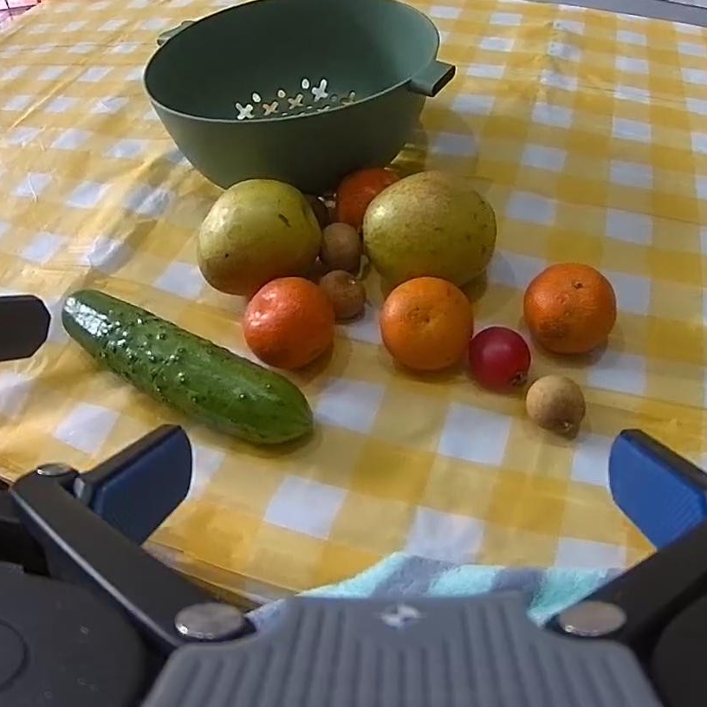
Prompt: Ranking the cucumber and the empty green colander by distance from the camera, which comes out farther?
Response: empty green colander

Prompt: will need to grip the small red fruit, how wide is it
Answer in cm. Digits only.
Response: 3.1

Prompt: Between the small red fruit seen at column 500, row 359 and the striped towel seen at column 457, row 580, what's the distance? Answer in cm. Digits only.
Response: 11.7

